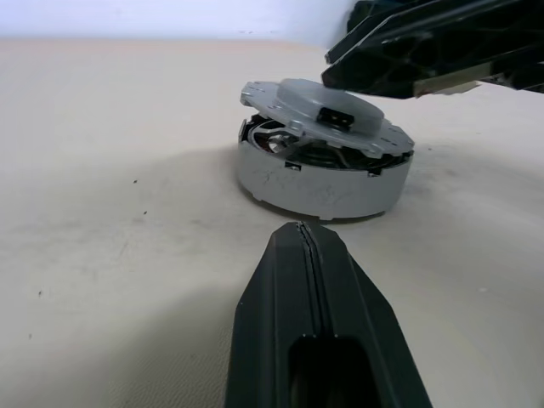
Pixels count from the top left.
> How far is the motor housing located at (319,183) from where the picture was taken (centimetres)?
About 12.9cm from the camera.
> Work out how far the surface at (300,236) is from the camera's viewpoint. Use centimetres.
It's about 8.1cm away.
> I need to know which of the surface at (404,204) and the surface at (278,113) is farther from the camera.
Probably the surface at (404,204).
> distance from camera to the surface at (120,260) (centimetres)?
11.0cm from the camera.
> Which is closest to the camera between the surface at (76,276) and the surface at (308,138)?
The surface at (76,276), I think.
> What distance is there between the motor housing located at (319,183) and the surface at (300,236) (centimetres)?
About 5.2cm.
> How far back from the lens is the surface at (337,246) (centimetres)?
Around 7.5cm.
